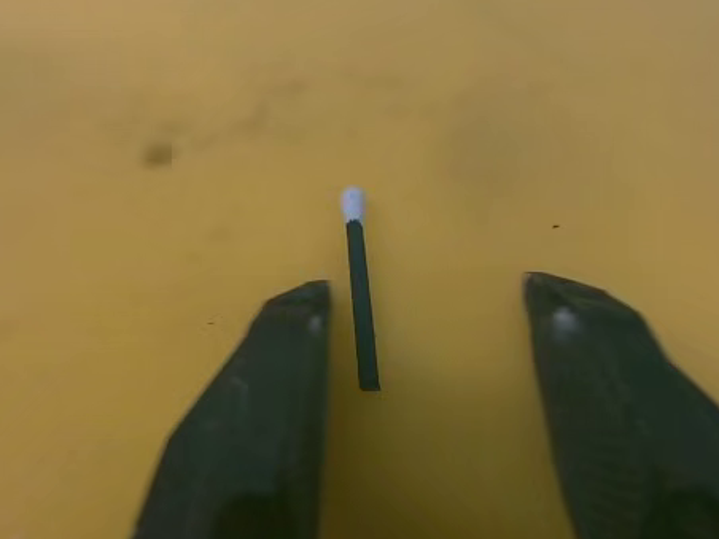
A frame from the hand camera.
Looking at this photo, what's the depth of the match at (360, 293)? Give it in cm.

11.1cm

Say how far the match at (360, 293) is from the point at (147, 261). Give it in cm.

4.1cm

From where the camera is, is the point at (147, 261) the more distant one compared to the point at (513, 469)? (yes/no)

yes

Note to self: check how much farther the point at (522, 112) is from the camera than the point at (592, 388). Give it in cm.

6.5cm

